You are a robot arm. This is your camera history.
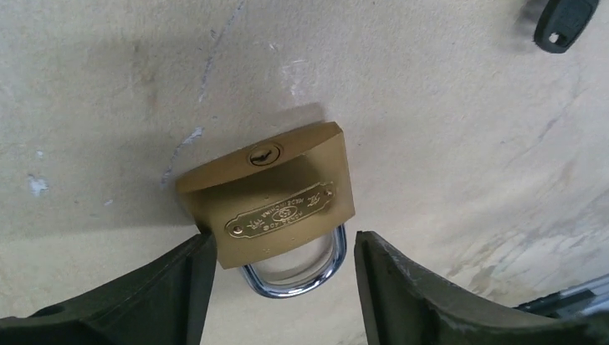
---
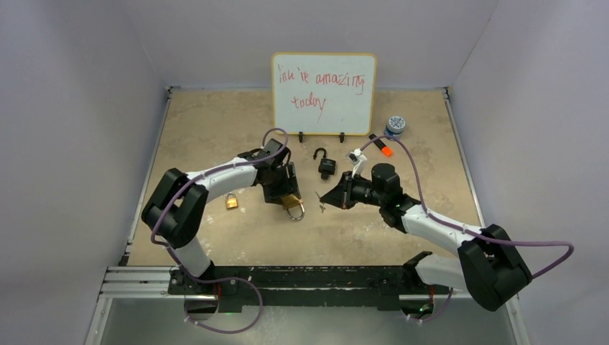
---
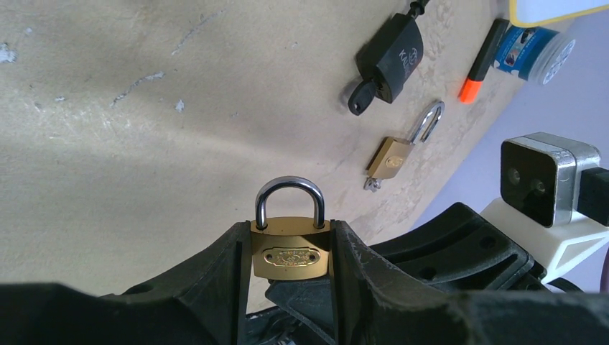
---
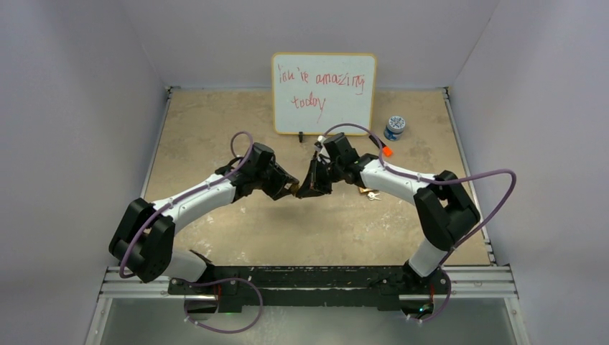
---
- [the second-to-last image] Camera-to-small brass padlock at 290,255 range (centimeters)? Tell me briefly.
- The depth is 13.9cm.
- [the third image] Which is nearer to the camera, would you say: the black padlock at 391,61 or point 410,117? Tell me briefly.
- The black padlock at 391,61 is closer to the camera.
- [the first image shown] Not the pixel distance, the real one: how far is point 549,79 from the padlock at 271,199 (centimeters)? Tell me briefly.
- They're about 16.3cm apart.
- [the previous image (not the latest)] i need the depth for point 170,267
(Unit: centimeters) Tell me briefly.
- The camera is 24.6cm from point 170,267.
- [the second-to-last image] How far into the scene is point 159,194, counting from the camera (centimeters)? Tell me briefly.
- Estimated at 19.9cm.
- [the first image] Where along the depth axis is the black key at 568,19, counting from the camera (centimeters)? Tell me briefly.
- Around 14.3cm.
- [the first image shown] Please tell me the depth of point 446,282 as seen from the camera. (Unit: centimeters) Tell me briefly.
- Close to 8.9cm.
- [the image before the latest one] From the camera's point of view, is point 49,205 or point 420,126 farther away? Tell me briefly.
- I'd go with point 420,126.
